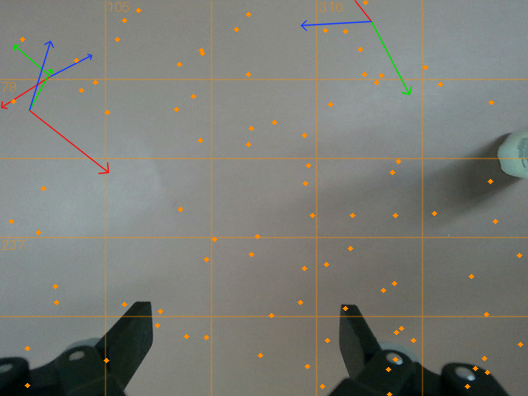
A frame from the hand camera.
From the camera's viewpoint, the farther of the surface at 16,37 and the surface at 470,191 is the surface at 470,191.
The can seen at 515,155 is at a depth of 45 centimetres.
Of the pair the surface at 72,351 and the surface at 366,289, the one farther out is the surface at 366,289.
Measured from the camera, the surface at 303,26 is 44 centimetres away.
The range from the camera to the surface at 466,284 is 50 centimetres.
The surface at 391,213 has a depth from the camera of 48 centimetres.
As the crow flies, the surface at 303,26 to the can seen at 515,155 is 35 centimetres.
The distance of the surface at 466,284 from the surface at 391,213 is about 17 centimetres.
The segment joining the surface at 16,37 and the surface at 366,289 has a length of 60 centimetres.
